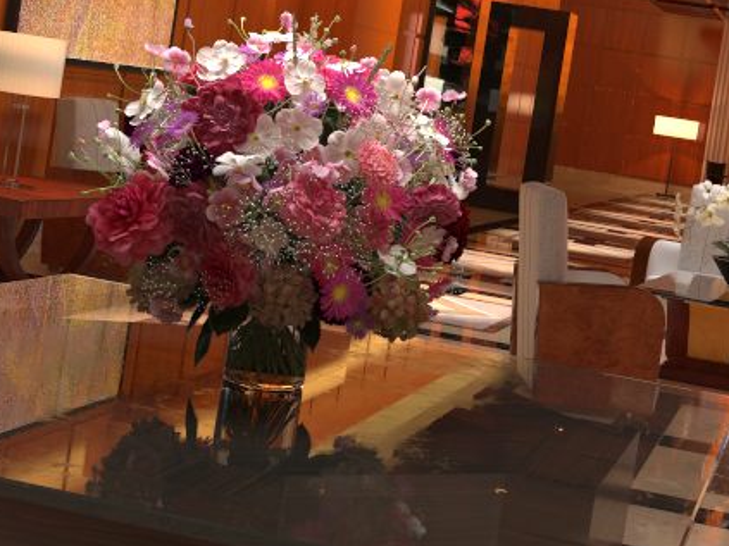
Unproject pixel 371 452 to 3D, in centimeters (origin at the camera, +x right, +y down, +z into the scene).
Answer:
(1, 27, 236)

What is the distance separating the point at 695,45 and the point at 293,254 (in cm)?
2744

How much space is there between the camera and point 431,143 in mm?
2811

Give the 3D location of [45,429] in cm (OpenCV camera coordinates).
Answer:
(-44, 22, 225)

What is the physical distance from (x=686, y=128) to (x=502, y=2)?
10.7 metres

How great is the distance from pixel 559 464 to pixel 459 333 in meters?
6.09

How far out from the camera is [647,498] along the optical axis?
2285 mm

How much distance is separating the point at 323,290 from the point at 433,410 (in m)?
0.37

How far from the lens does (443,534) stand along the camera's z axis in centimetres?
197

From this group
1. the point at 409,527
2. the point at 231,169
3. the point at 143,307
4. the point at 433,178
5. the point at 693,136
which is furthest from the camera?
the point at 693,136

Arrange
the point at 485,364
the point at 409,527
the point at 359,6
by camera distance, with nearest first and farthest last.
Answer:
the point at 409,527 < the point at 485,364 < the point at 359,6

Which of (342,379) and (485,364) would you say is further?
(485,364)

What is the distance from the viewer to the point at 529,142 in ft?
59.6

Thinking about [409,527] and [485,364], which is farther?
[485,364]

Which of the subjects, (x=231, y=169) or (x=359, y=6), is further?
(x=359, y=6)

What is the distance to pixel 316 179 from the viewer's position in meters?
2.47

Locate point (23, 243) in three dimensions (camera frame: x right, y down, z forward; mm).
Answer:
(-1727, -161, 8122)

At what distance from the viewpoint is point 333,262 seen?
2.54 metres

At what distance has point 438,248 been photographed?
2.63 meters

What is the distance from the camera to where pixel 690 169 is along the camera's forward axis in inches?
1140

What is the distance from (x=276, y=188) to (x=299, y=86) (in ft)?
0.56

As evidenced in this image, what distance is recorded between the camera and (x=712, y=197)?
31.9ft

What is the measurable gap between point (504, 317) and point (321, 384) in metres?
6.62
